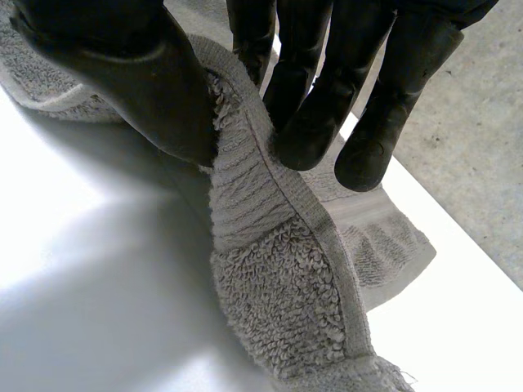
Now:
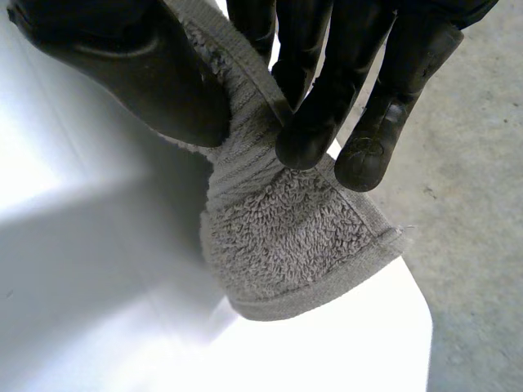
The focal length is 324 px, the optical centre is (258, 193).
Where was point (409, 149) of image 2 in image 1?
[505, 172]
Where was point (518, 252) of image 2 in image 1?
out of view
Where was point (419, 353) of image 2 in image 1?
out of view
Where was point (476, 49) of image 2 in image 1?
out of view
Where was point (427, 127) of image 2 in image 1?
[522, 145]
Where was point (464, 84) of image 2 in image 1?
out of view
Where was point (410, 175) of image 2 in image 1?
[514, 201]
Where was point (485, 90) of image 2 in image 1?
out of view
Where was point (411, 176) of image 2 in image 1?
[515, 202]
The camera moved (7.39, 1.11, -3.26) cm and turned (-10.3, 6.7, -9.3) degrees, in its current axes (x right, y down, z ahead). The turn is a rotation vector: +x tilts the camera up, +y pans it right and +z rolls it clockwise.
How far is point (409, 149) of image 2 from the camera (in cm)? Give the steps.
In image 1: (505, 172)
Lens distortion: small
Corrected for the turn = (505, 172) rotated by (10.3, -6.7, 9.3) degrees = (458, 152)
Disparity in x = 458 − 409 = 49 px
Pixels from centre = 458 − 258 = 200 px
Depth = (focal length × move right − pixels from centre × move ahead) / disparity = (324 × 7.39 − 200 × (-3.26)) / 49 = (2394.36 − (-652)) / 49 = 3046.36 / 49 = 62.2 cm
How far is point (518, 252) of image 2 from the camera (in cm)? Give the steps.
In image 1: out of view, so can't triangulate
Depth ≈ 55.8 cm
